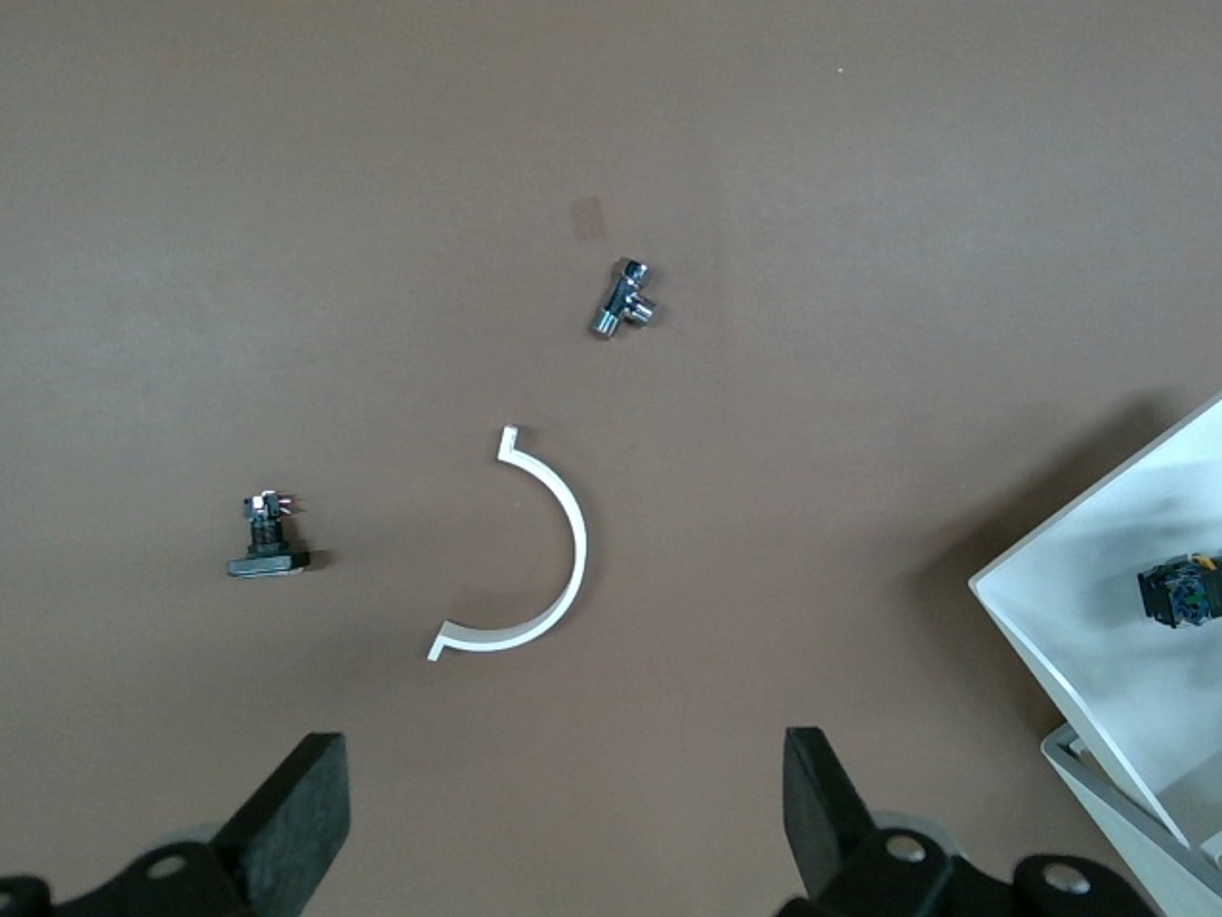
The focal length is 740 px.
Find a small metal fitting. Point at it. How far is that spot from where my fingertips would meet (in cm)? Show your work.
Where the fingertips would meet: at (570, 746), depth ≈ 16.4 cm
Small metal fitting: at (270, 558), depth ≈ 57.0 cm
Ahead = object depth - fingertip depth = 57.0 - 16.4 = 40.6 cm
Right of the fingertips ≈ -25.8 cm
Down from the fingertips ≈ 0.9 cm
Straight-line distance = √(ahead² + right² + down²) = √(40.6² + (-25.8)² + 0.9²) = 48.1 cm
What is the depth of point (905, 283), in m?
0.562
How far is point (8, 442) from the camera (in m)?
0.571
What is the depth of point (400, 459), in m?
0.577
